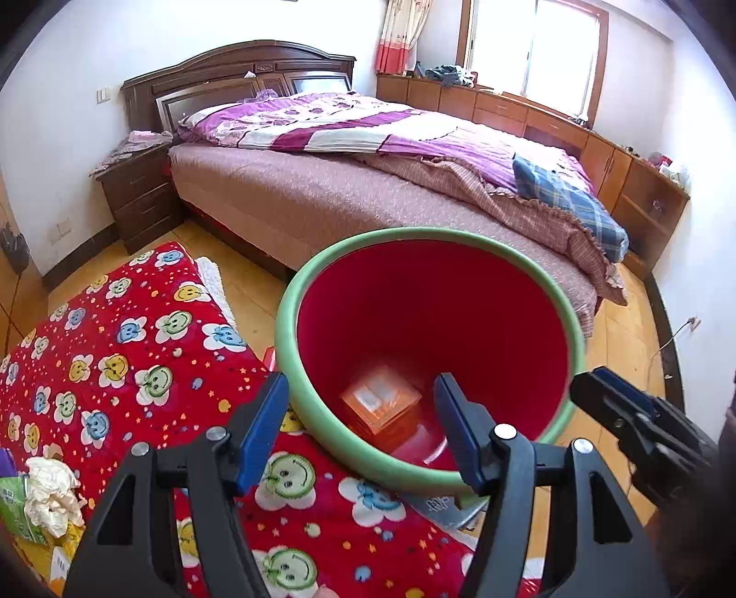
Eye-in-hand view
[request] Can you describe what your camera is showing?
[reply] Your gripper is in front of a round tub with an orange box inside, near a red cloth with smiling flowers, in a bedroom with a bed, a nightstand and wooden cabinets under a window.
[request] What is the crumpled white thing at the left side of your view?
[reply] It looks like a crumpled tissue.
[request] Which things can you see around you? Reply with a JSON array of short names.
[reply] ["bed", "bedding", "nightstand", "window", "curtain", "wooden cabinets", "round tub", "orange box", "flower-patterned cloth", "crumpled tissue", "gripper"]
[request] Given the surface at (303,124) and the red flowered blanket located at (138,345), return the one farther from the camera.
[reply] surface at (303,124)
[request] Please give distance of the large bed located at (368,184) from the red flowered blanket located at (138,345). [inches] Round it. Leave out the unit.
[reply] 26
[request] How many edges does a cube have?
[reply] Twelve edges
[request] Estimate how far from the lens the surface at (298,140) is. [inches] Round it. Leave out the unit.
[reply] 35
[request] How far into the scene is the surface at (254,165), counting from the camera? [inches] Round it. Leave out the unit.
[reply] 32
